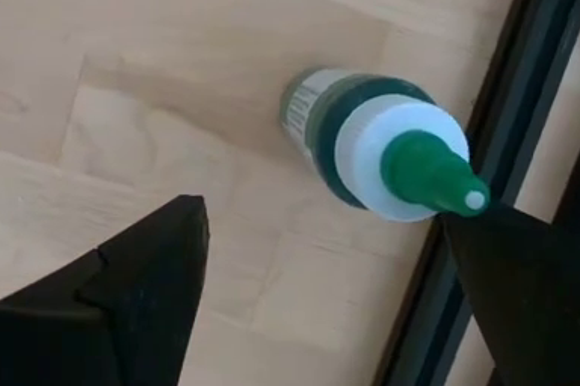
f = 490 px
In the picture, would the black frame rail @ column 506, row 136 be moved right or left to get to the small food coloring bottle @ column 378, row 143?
left
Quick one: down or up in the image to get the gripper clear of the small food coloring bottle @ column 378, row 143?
down
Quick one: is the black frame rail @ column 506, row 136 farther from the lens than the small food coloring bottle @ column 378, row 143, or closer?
farther
